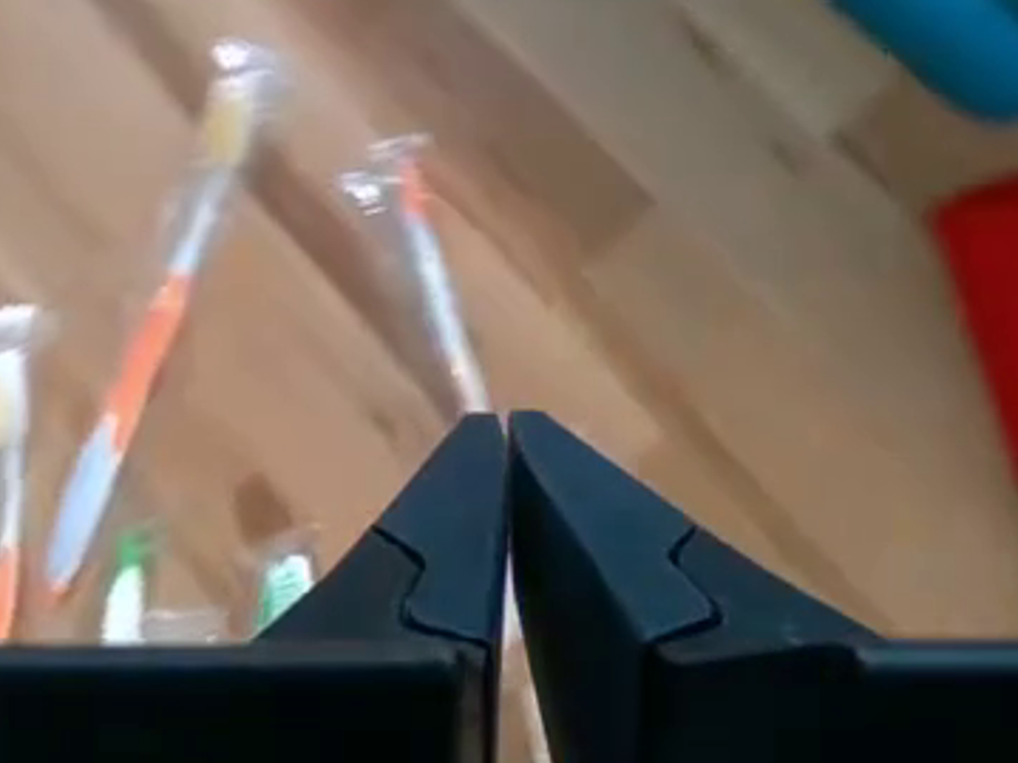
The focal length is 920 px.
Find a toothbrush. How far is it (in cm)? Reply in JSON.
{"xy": [245, 86], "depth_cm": 29.6}
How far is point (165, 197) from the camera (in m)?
0.300
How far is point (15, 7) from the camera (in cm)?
32.3
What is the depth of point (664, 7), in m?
0.264
